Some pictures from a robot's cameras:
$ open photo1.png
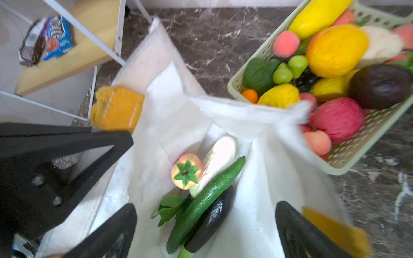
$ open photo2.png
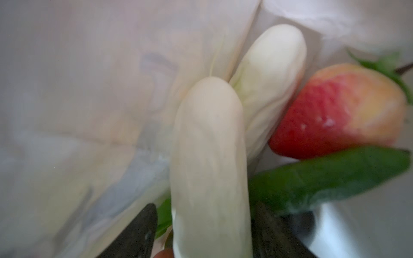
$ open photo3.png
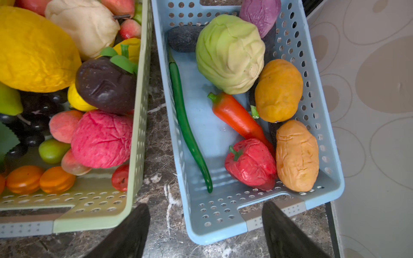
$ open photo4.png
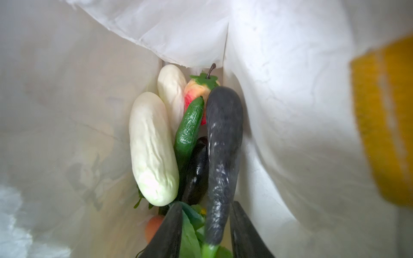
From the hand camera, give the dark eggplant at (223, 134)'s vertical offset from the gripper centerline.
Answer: 0.8 inches up
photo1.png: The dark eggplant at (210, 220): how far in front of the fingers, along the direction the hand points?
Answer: 3.8 inches
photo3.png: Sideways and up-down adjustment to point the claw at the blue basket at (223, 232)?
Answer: 0.8 inches right; 3.1 inches down
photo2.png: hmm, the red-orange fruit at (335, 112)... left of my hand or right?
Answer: right
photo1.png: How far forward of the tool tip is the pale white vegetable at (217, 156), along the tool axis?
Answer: 5.9 inches
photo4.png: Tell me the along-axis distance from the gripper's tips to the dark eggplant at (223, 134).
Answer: 2.3 inches
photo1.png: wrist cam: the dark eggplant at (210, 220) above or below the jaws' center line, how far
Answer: 6.5 inches down
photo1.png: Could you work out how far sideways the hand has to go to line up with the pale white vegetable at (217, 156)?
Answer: 0.9 inches right
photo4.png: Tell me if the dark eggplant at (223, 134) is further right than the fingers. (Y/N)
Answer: Y
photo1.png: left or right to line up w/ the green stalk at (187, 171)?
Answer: left
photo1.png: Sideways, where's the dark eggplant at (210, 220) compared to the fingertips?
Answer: 0.3 inches right
